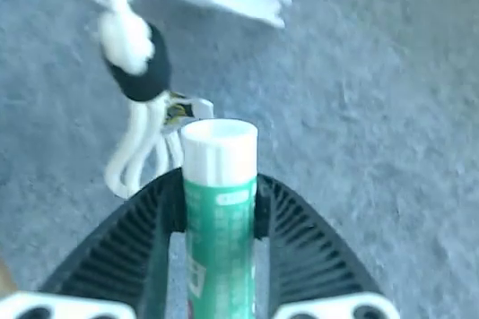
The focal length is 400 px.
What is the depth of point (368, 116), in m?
0.257
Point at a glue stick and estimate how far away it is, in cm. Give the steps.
Location: (220, 229)
Edges: (187, 218), (254, 218)
Apparent size = 254 - 187 = 67 px
Physical size: about 1.9 cm
Distance from the camera = focal length * physical size / apparent size = 400 * 1.9 / 67 = 11.3 cm
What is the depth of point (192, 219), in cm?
11.2
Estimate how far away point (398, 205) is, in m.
0.235
